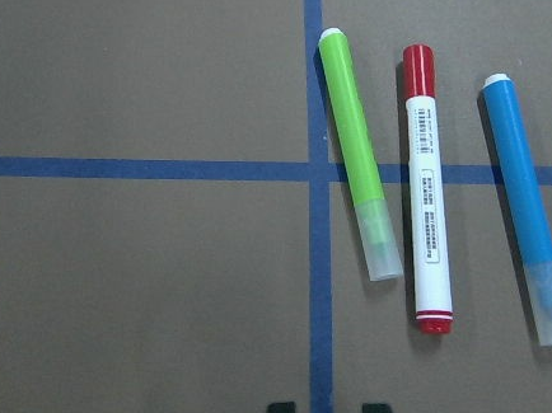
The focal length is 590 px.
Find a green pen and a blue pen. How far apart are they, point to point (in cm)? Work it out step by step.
Green pen: pixel (383, 263), depth ≈ 26.5 cm
Blue pen: pixel (545, 284), depth ≈ 26.2 cm
Difference in the image plane ≈ 7.1 cm
Depth difference = 26.5 - 26.2 = 0.3 cm
Straight-line distance = sqrt(difference in the image plane^2 + depth difference^2) = sqrt(7.1^2 + 0.3^2) = 7.1 cm
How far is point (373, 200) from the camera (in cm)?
27.7
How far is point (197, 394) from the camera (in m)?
0.249
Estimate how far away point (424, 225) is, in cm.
27.0
